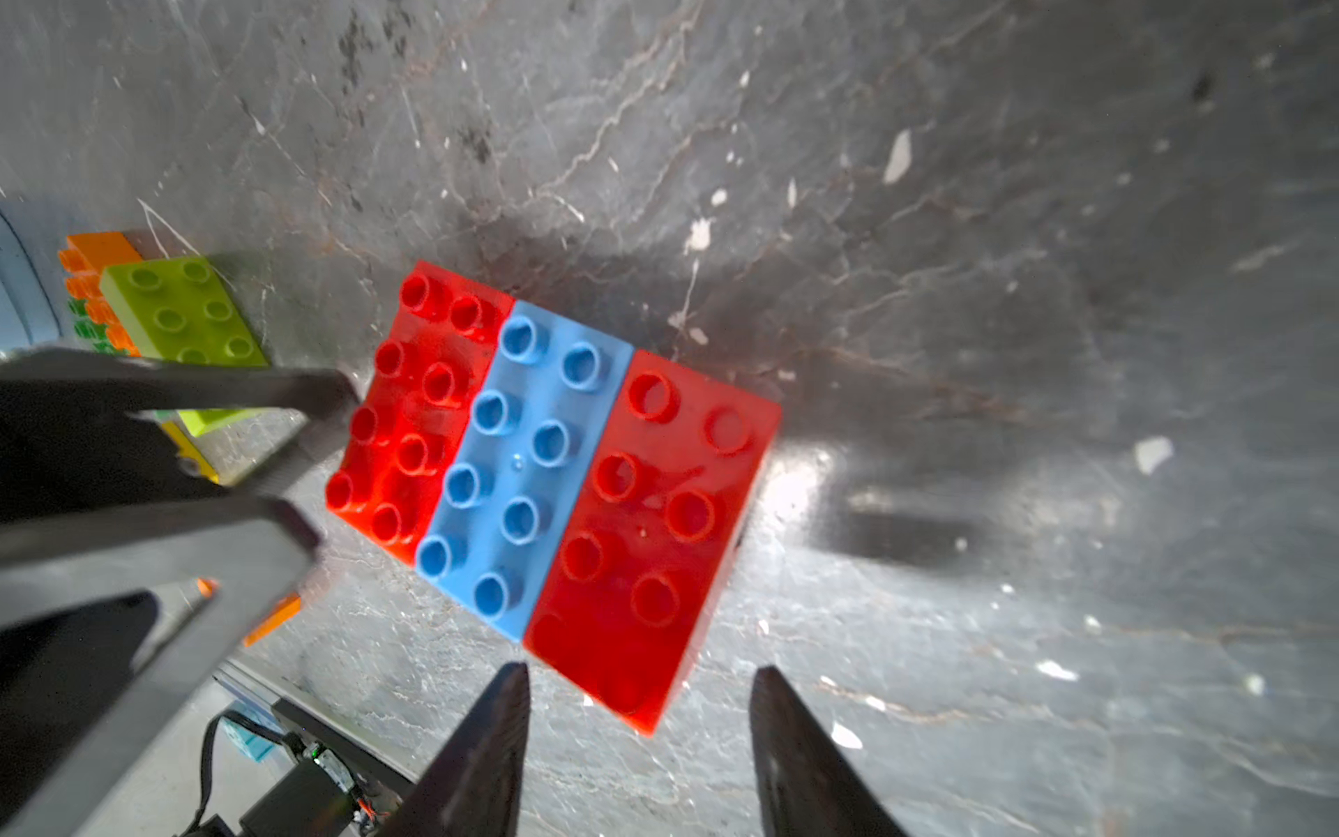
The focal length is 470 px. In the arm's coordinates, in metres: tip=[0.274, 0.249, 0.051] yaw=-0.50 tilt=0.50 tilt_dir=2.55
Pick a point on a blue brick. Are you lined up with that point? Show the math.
Blue brick: pixel (521, 463)
Where the gripper would land: (650, 687)
Error right in the image ≈ -0.034 m
Error up in the image ≈ 0.036 m
Image right, in the arm's axes = (cos(yaw), sin(yaw)) = (cos(-0.50), sin(-0.50)) = (0.878, -0.479)
Image up, in the arm's axes = (-sin(yaw), cos(yaw)) = (0.479, 0.878)
Move = error right × image right + error up × image up = -0.034 × (0.878, -0.479) + 0.036 × (0.479, 0.878) = (-0.013, 0.048) m
Target = tip + move = (0.274, 0.249) + (-0.013, 0.048) = (0.261, 0.297) m
Distance to move = √((-0.013)² + 0.048²) = 0.050 m
Lined up (within 0.02 m)? 0.050 ≥ 0.02, so no
